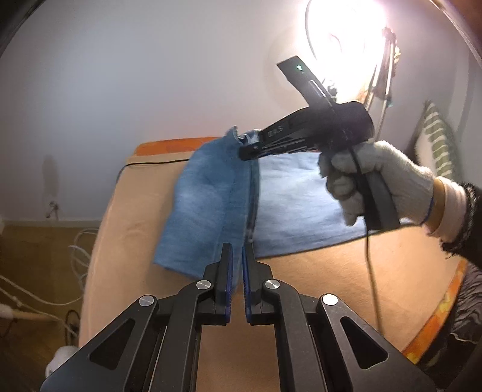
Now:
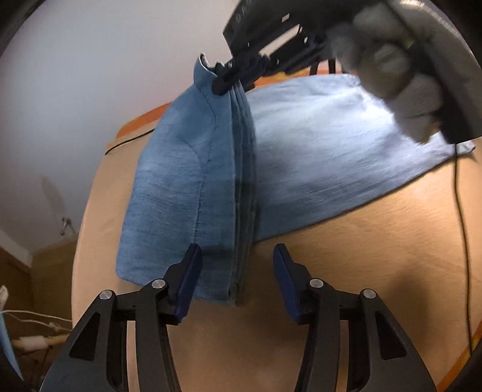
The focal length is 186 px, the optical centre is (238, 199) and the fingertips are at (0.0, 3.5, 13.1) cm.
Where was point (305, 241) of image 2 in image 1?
[276, 262]
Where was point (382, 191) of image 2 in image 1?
[330, 243]
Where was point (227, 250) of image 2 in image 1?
[238, 259]
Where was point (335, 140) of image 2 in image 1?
[306, 207]
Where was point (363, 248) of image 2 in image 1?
[311, 273]
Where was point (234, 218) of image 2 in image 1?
[243, 242]
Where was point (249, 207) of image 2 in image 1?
[248, 237]
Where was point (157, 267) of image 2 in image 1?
[193, 261]
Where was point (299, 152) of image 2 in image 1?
[281, 210]
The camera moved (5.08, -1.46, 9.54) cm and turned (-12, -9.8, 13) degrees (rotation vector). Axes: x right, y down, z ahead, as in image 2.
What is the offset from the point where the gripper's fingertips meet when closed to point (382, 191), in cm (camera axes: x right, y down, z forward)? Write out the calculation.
Match in image 1: (330, 243)
Lens distortion: too large to triangulate
Depth by eye ≈ 14.5 cm
Right of the camera ≈ 14.5 cm
Down from the camera ≈ -0.8 cm
Offset = (right, down, depth) - fingertips = (14.5, -0.8, 14.5) - (0.0, 3.5, 13.1) = (14.5, -4.3, 1.4) cm
Between the fingers? no
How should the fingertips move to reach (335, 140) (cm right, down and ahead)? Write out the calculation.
Match in image 1: (306, 207)
Lens distortion: too large to triangulate
Depth by eye ≈ 19.3 cm
Right of the camera ≈ 11.7 cm
Down from the camera ≈ -7.1 cm
Offset = (right, down, depth) - fingertips = (11.7, -7.1, 19.3) - (0.0, 3.5, 13.1) = (11.7, -10.6, 6.2) cm
Between the fingers? no
